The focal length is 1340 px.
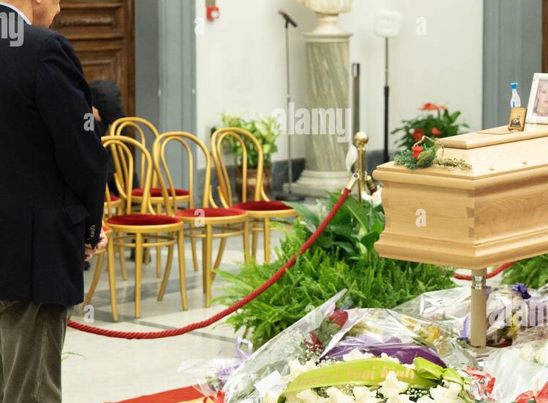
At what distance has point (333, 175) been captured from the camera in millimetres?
10896

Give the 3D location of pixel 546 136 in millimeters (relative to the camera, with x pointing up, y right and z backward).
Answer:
(241, 1019, -4984)

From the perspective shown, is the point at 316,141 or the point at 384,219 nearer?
the point at 384,219

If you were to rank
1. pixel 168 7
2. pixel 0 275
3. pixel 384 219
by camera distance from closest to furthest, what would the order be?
pixel 0 275
pixel 384 219
pixel 168 7

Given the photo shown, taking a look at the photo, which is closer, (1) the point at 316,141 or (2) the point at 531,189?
(2) the point at 531,189

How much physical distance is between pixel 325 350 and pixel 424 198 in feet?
2.10

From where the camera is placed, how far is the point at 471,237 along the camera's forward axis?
180 inches

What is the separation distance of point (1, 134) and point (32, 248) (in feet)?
1.04

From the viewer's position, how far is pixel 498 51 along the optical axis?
10887 mm

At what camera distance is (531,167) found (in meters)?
4.74

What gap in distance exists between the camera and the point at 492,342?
5.30 metres

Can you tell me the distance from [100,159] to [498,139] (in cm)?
173

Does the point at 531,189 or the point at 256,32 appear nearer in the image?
the point at 531,189

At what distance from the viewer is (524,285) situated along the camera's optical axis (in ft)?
19.5

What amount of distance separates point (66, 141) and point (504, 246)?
1748 mm

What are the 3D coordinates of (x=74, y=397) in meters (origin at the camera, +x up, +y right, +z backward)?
(-0.80, -0.82, -5.55)

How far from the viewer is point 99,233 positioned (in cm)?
386

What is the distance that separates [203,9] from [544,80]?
5428 mm

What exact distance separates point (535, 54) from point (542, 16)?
321 mm

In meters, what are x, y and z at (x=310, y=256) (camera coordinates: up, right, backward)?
(-0.24, 0.16, -5.83)

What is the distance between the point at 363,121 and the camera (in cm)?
1166

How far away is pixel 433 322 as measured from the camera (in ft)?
17.0

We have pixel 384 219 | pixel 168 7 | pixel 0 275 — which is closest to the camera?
pixel 0 275
